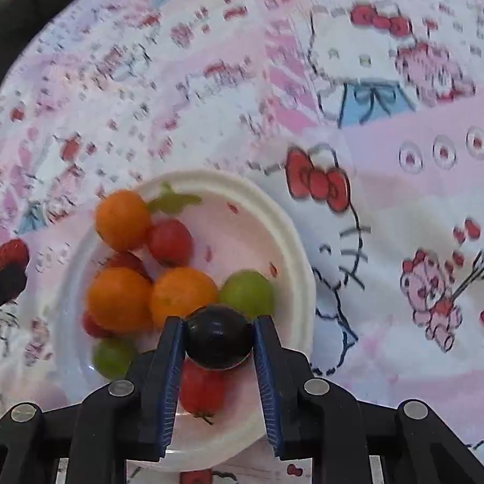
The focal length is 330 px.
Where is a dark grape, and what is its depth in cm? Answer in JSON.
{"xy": [217, 337], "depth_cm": 11.3}
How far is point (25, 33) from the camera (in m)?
0.550
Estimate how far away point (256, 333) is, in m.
0.113
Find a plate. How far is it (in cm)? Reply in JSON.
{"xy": [288, 229], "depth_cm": 17.5}
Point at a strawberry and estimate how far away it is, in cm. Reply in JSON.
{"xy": [3, 255], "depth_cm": 18.9}
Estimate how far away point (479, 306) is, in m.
0.123
